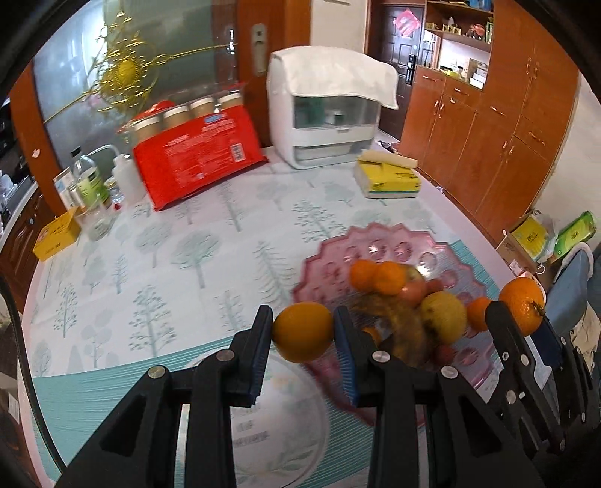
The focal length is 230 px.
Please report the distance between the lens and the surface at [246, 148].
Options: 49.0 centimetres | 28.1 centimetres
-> 49.0 centimetres
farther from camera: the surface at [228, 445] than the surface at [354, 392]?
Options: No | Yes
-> No
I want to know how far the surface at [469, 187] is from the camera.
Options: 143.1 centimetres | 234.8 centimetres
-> 143.1 centimetres
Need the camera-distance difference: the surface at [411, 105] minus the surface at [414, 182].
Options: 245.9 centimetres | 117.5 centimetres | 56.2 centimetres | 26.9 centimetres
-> 117.5 centimetres
